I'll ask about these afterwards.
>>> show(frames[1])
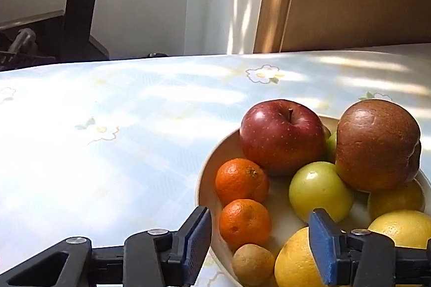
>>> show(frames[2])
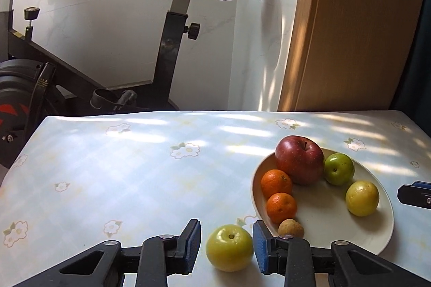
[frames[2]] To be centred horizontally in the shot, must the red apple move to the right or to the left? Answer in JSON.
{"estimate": "left"}
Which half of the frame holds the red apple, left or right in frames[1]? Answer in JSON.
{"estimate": "right"}
